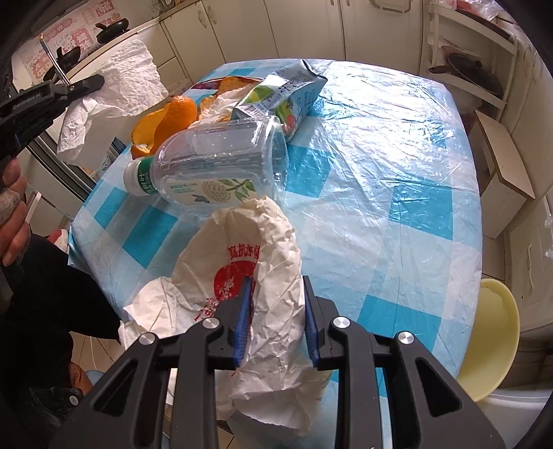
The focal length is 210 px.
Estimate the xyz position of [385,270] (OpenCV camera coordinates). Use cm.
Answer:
(7.0, 2.5, 12.3)

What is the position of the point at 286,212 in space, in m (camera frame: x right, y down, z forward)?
(0.007, -0.014, 0.161)

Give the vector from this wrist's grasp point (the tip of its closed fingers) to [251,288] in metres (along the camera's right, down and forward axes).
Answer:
(-0.014, -0.009, -0.028)

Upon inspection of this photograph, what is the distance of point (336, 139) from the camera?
0.625 feet

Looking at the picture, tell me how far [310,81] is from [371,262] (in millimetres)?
188

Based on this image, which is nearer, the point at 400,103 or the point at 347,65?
the point at 400,103

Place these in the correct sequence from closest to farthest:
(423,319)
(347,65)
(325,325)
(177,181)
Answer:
(325,325)
(423,319)
(177,181)
(347,65)

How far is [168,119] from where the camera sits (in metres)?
0.17

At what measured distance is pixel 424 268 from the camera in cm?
11.6

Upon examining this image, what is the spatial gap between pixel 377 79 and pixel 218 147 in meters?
0.29

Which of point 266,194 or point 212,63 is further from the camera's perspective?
point 212,63

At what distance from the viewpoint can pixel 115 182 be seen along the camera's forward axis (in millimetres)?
245

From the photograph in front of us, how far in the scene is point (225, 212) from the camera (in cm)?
12.9

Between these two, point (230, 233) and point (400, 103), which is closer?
point (230, 233)

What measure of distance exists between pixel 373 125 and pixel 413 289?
0.17 m

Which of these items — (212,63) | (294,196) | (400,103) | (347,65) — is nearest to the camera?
(294,196)

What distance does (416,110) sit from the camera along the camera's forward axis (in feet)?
0.64

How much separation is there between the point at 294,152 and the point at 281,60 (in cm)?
31.5

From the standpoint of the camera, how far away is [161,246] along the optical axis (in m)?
0.17

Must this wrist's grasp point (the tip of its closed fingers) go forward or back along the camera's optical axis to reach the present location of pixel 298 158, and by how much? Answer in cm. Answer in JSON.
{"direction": "forward", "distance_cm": 5.9}

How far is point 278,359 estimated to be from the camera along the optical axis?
78 mm

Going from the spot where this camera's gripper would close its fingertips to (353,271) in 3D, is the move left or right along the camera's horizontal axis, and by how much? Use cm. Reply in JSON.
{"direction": "right", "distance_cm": 4.8}

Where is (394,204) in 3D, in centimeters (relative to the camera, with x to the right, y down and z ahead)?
(9.0, -2.1, 14.4)

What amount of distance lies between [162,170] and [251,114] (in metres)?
0.08

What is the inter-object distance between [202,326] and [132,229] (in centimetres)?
17.8

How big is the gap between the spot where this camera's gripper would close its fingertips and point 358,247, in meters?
0.06

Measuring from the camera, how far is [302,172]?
178mm
